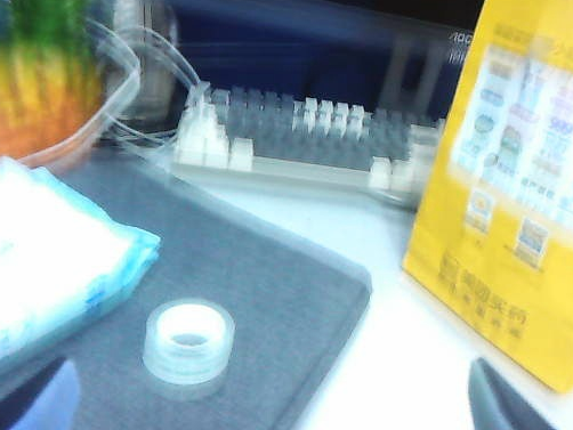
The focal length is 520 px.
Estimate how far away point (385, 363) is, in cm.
34.1
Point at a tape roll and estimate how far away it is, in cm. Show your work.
Pixel: (190, 332)
Edges: (146, 337), (231, 347)
Size in the image = √((231 − 146)² + (347 − 337)²) = 86 px
True size ≈ 4.5 cm
Depth = focal length × true size / size in the image = 520 × 4.5 / 86 = 27.2 cm
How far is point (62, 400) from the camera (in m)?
0.089
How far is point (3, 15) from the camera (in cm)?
39.9
